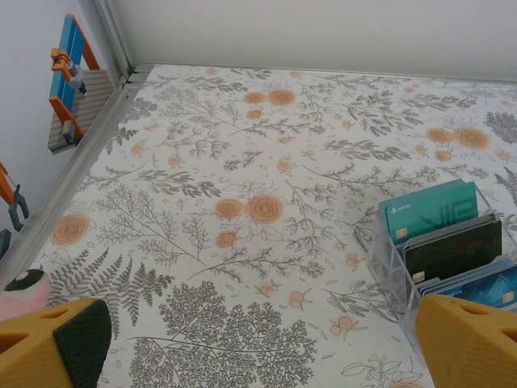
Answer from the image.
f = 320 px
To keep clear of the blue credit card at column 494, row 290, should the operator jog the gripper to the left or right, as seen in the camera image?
left

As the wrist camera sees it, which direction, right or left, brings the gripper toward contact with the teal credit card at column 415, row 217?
right

